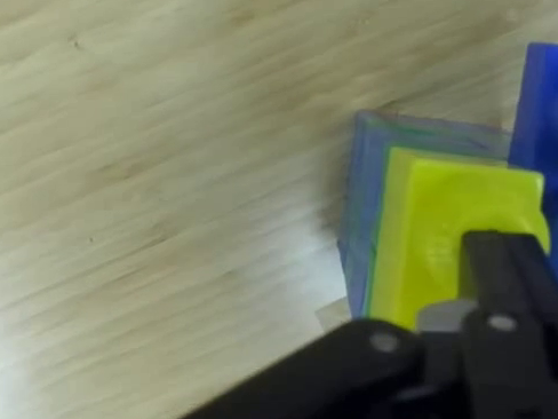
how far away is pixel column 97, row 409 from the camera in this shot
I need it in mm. 385 mm.
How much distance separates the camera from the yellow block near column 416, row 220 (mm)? 189 mm.
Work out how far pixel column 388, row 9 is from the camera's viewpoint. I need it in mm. 342 mm.
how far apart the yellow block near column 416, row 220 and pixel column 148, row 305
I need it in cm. 20.8 cm.
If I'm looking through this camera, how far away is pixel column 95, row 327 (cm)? 37.7 cm.
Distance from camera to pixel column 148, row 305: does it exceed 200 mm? Yep.
